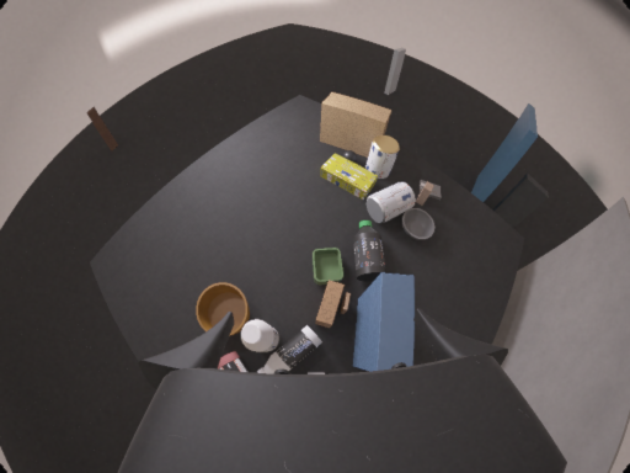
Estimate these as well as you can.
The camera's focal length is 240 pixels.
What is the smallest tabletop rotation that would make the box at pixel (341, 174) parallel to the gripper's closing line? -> 36 deg
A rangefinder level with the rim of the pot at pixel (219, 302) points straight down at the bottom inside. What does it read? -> 4.3 cm
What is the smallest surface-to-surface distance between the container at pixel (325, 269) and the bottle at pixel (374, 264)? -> 2.8 cm
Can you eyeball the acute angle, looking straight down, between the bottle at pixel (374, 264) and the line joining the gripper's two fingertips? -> 90 deg
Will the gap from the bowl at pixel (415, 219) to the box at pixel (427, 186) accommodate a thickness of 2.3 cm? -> yes
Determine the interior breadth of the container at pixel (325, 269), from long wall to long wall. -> 5.5 cm
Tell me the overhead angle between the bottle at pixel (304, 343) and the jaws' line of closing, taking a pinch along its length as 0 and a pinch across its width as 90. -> 41 deg
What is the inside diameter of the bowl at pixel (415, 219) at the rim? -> 8.1 cm
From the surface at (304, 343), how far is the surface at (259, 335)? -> 11.7 cm
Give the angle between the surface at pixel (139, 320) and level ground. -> 0 deg
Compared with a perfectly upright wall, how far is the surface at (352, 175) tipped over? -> 89 deg
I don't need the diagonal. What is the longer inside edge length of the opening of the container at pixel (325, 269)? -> 6.9 cm
